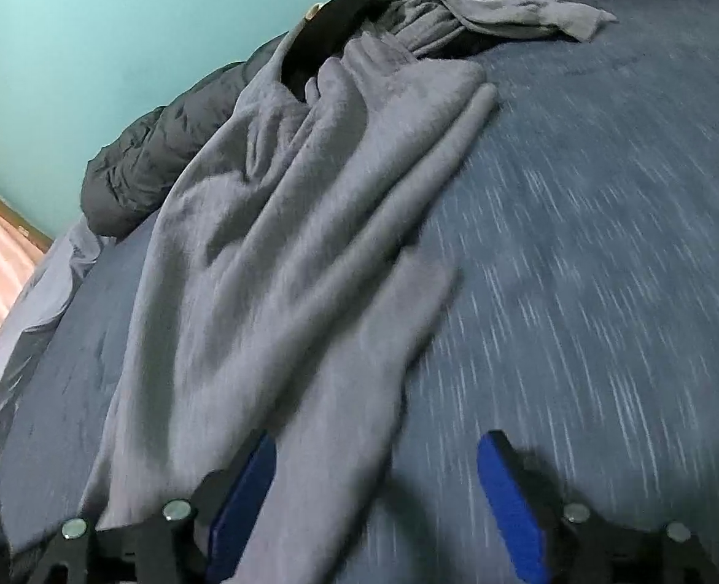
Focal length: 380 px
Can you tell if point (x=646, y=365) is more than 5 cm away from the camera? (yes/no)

yes

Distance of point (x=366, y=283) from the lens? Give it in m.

0.216 m

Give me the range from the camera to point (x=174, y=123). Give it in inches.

29.2 in

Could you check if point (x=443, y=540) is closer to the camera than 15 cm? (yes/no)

yes

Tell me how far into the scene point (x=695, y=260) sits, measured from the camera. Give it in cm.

11.8 cm

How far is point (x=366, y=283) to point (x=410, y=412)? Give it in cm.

8.5 cm

